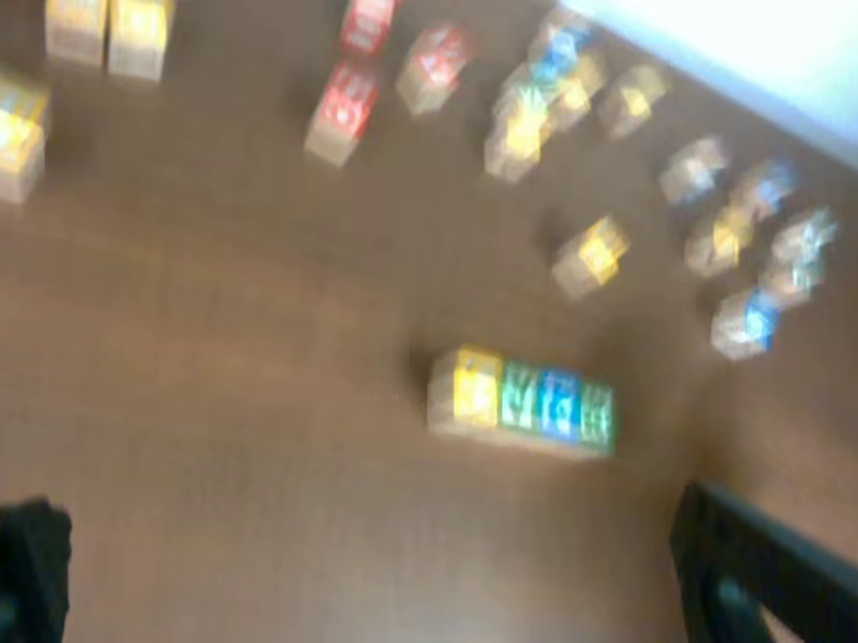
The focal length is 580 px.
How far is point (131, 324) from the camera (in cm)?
29.8
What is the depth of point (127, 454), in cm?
27.4
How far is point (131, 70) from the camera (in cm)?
35.5
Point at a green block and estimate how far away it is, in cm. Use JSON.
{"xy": [521, 375], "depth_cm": 34.6}
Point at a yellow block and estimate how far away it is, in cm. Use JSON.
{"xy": [478, 374], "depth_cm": 33.5}
